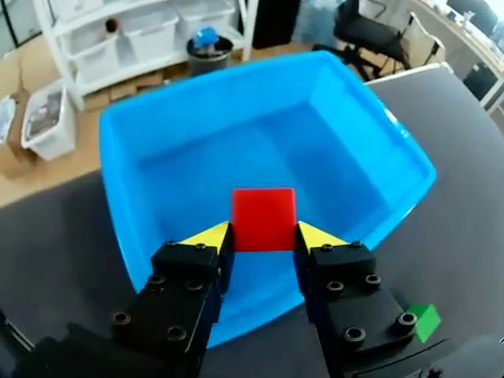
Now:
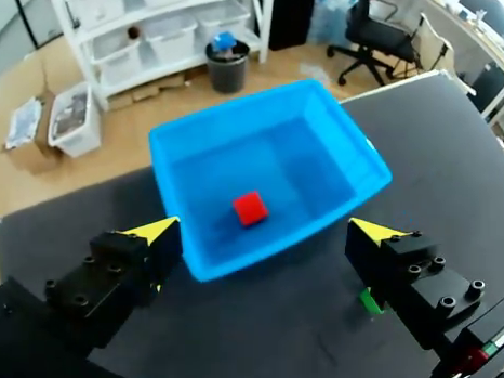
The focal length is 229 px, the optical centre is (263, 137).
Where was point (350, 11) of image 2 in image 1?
[338, 9]
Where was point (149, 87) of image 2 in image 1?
[127, 85]
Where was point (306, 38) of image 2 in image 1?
[291, 37]
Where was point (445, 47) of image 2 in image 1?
[436, 45]
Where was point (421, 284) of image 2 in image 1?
on the gripper
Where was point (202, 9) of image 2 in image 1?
[184, 3]
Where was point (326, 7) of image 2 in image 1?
[312, 5]
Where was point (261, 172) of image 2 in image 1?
[259, 172]
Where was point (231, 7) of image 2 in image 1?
[215, 1]
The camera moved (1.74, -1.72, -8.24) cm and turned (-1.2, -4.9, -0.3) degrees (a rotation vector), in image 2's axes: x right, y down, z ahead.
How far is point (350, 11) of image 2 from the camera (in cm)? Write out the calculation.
Match in image 1: (338, 9)
Lens distortion: too large to triangulate
Depth ≈ 136.3 cm
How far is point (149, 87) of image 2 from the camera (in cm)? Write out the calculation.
Match in image 1: (127, 85)
Lens distortion: too large to triangulate
Depth ≈ 128.6 cm
